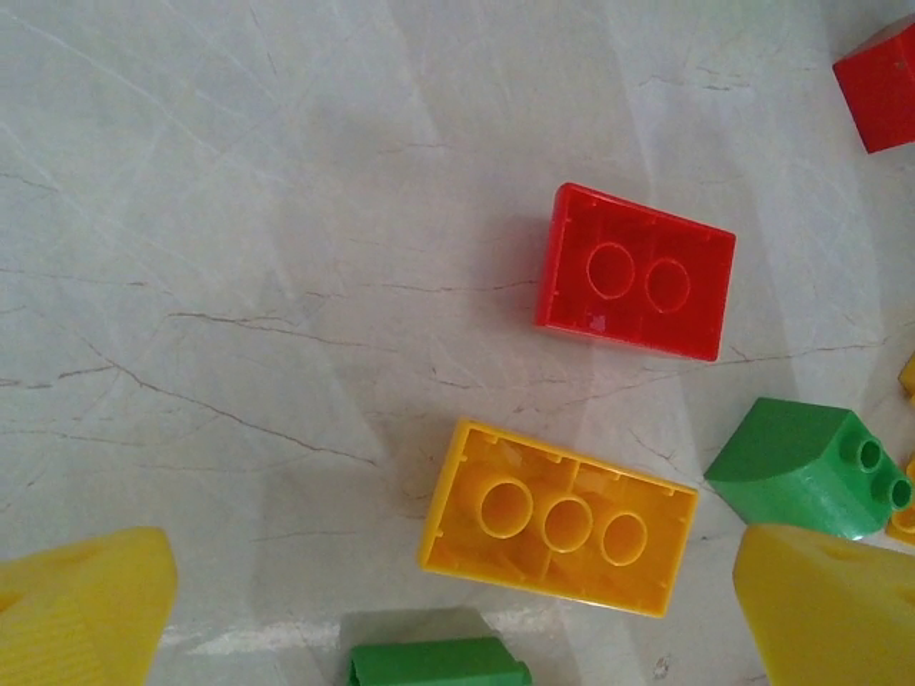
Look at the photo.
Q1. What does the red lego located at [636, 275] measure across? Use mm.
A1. ~30 mm.

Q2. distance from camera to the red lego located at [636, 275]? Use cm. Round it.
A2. ~13 cm.

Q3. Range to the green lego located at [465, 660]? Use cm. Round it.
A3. ~13 cm.

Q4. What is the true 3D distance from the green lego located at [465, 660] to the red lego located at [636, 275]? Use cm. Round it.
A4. ~10 cm.

